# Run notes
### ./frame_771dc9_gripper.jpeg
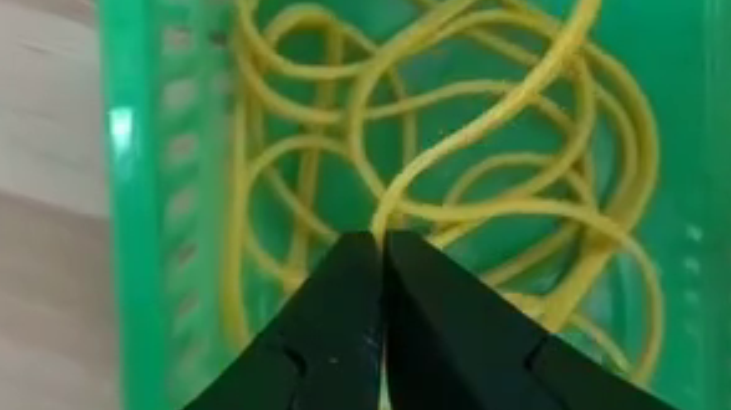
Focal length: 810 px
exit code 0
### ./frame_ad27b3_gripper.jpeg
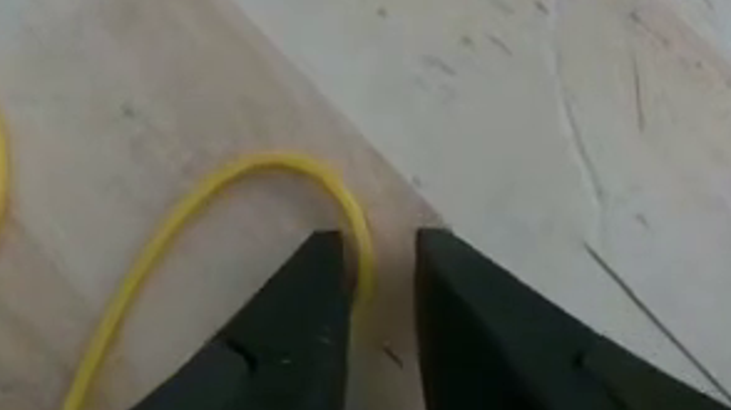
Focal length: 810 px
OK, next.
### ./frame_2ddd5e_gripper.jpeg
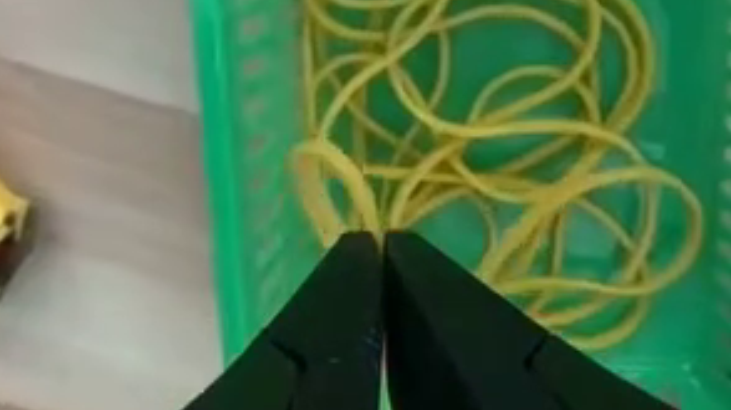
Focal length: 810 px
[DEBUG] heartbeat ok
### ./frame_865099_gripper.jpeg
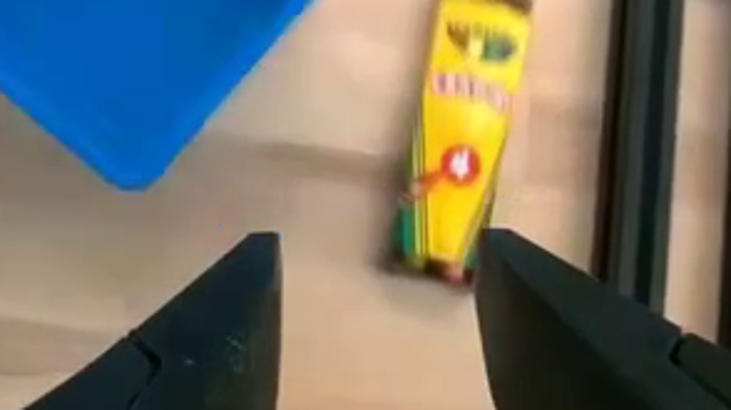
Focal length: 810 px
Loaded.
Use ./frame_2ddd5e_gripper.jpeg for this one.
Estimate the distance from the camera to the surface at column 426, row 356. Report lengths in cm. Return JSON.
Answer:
{"answer_cm": 8.5}
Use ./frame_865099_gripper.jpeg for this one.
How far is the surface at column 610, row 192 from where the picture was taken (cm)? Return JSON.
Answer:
{"answer_cm": 31.8}
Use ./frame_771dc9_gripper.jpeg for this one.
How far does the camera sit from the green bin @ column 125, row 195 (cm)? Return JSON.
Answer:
{"answer_cm": 9.0}
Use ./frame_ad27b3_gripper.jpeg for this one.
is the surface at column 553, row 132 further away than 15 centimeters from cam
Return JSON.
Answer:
{"answer": false}
